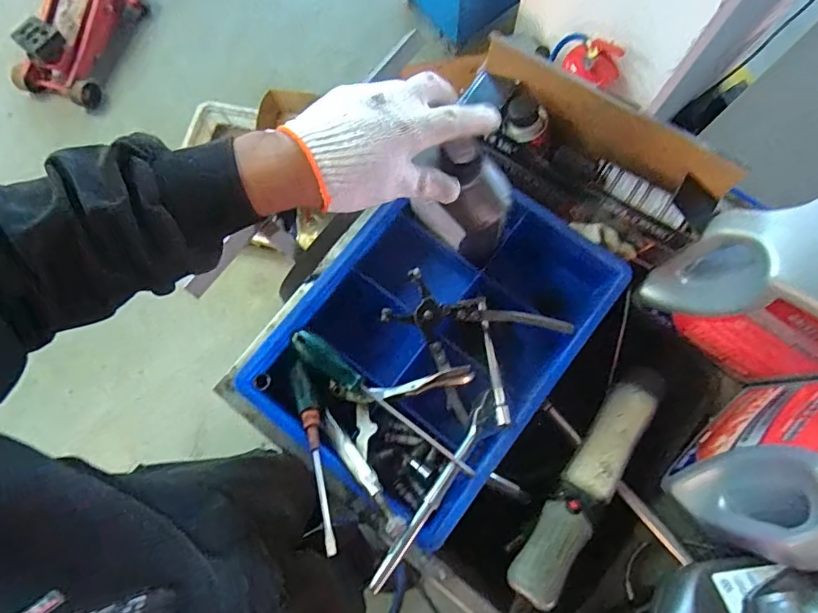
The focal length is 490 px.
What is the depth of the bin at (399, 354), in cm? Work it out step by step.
Edges: (626, 264), (421, 550)
True span across the line of sight ≈ 40.5 cm
Span in pixels = √((626 - 421)² + (550 - 264)²) = 352 px
Distance = focal length × true span / span in pixels = 490 × 40.5 / 352 = 56.4 cm
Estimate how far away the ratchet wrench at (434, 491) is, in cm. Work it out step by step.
Edges: (490, 397), (374, 593)
True span across the line of sight ≈ 22.8 cm
Span in pixels = √((490 - 374)² + (593 - 397)²) = 228 px
Distance = focal length × true span / span in pixels = 490 × 22.8 / 228 = 49.0 cm
